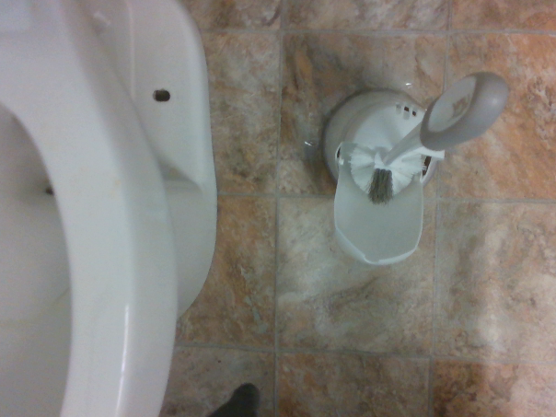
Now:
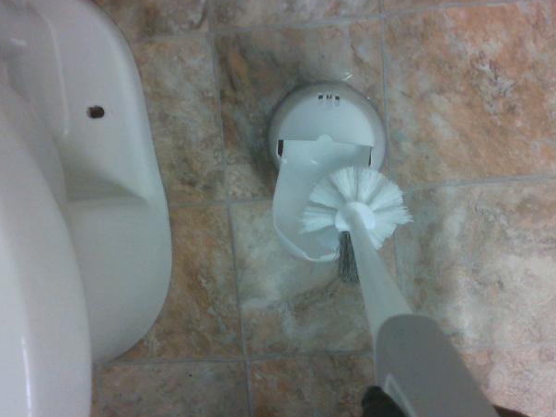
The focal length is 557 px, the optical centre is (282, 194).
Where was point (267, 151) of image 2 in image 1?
[321, 150]
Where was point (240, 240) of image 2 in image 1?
[285, 234]
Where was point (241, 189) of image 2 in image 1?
[291, 184]
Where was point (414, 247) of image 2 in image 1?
[454, 258]
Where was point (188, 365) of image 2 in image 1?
[218, 351]
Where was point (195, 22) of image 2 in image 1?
[268, 19]
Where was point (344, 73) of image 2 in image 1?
[405, 83]
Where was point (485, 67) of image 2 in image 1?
[541, 93]
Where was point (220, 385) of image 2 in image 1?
[248, 373]
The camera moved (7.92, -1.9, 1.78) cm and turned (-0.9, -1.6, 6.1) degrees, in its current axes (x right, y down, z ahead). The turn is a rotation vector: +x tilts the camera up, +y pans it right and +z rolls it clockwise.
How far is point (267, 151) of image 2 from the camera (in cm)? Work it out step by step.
In image 1: (321, 150)
Lens distortion: small
With the camera's turn undone = (321, 150) rotated by (0.9, 1.6, -6.1) degrees = (331, 136)
Shift in x = 331 − 267 = 64 px
Pixels from centre = 331 − 282 = 49 px
Depth = (focal length × move right − pixels from centre × move ahead) / shift = (557 × 7.92 − 49 × 1.78) / 64 = (4411.44 − 87.22) / 64 = 4324.22 / 64 = 67.6 cm
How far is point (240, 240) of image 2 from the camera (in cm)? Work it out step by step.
In image 1: (285, 234)
Lens distortion: small
With the camera's turn undone = (285, 234) rotated by (0.9, 1.6, -6.1) degrees = (304, 224)
Shift in x = 304 − 240 = 64 px
Pixels from centre = 304 − 282 = 22 px
Depth = (focal length × move right − pixels from centre × move ahead) / shift = (557 × 7.92 − 22 × 1.78) / 64 = (4411.44 − 39.16) / 64 = 4372.28 / 64 = 68.3 cm
